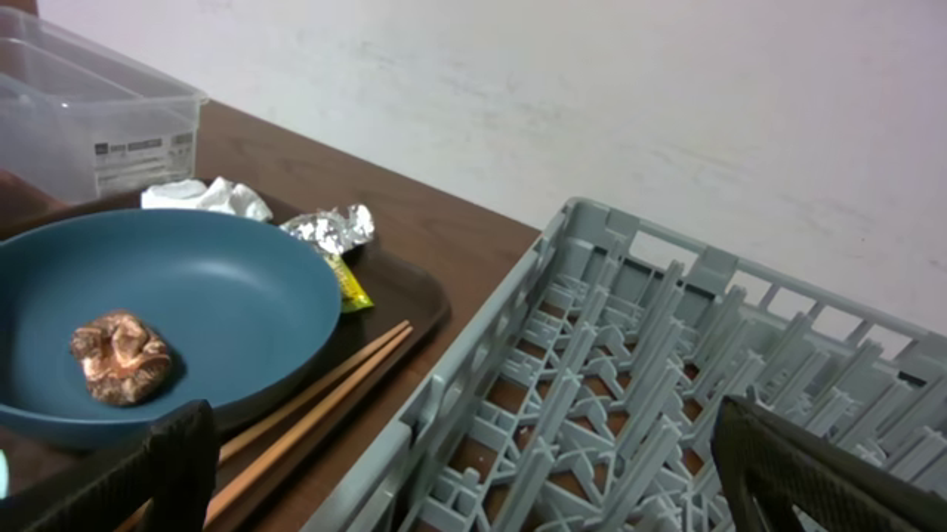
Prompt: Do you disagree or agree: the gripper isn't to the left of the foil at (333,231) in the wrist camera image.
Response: agree

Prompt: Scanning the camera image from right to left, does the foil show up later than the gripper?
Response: yes

